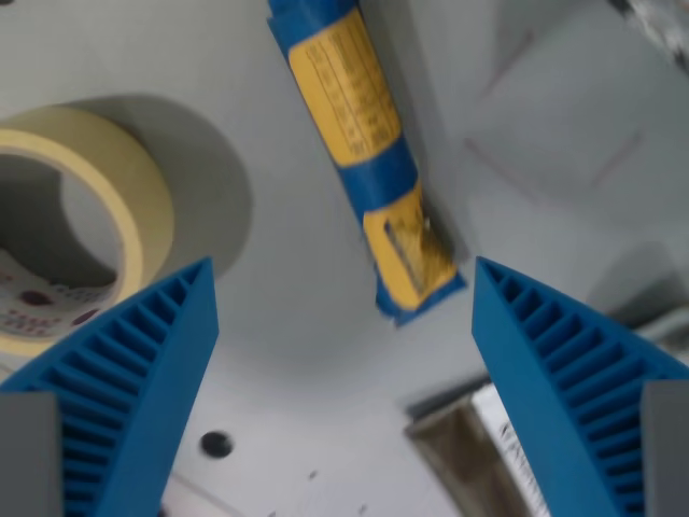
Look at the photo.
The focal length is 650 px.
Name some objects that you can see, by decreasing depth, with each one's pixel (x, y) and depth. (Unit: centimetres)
masking tape roll: [36, 312], 29.3 cm
blue and yellow tube: [331, 55], 24.4 cm

